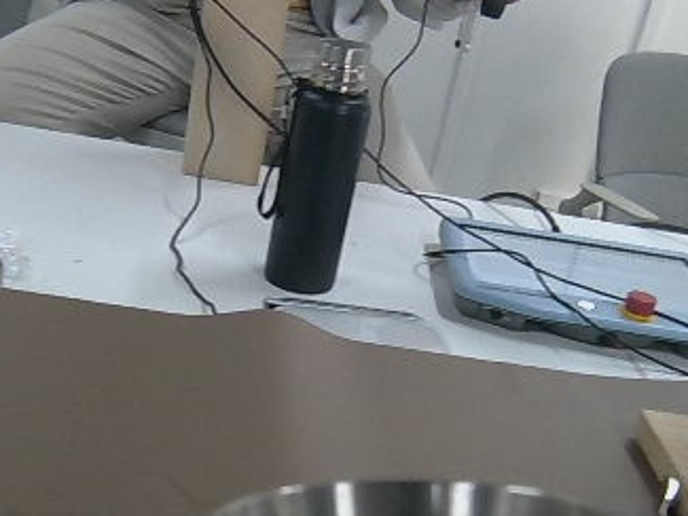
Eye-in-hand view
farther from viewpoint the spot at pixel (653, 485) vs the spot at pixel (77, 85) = The spot at pixel (77, 85).
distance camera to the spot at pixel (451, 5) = 145 cm.
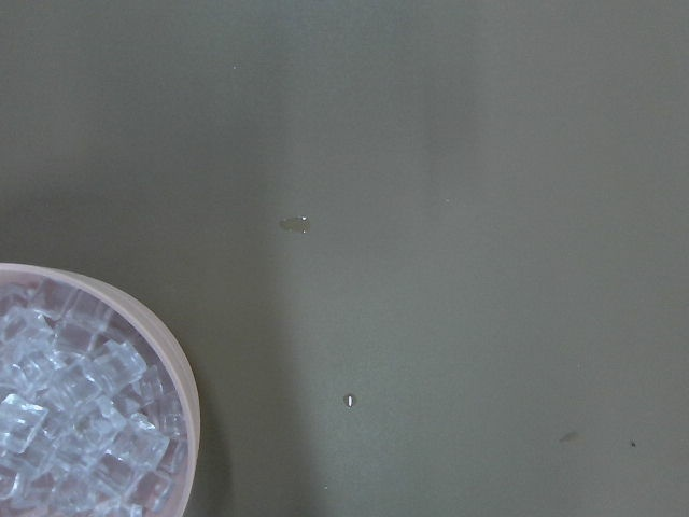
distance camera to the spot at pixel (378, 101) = 35 cm.
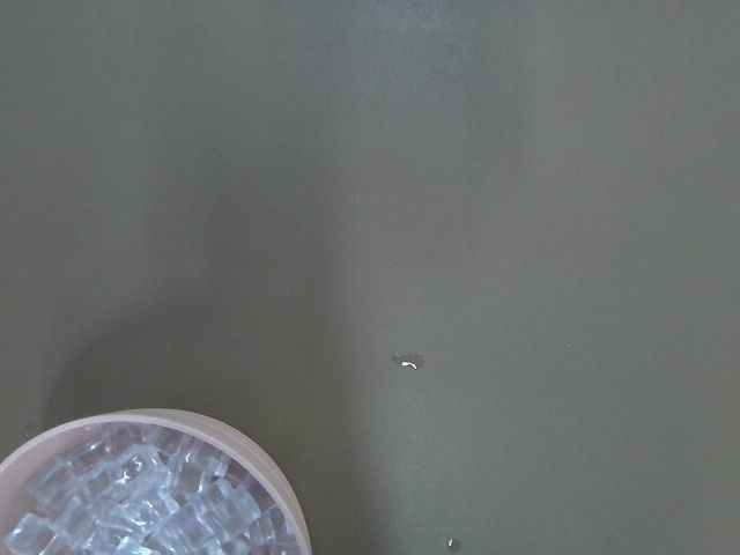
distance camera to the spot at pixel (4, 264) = 38 cm.
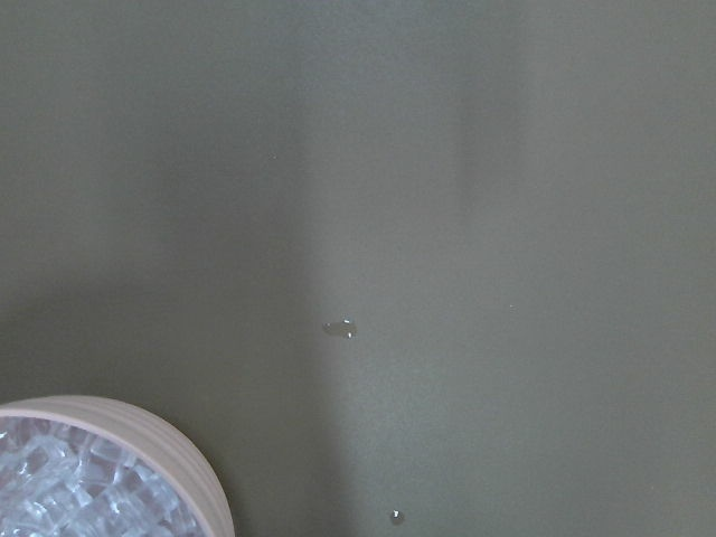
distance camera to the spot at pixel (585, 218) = 33 cm.
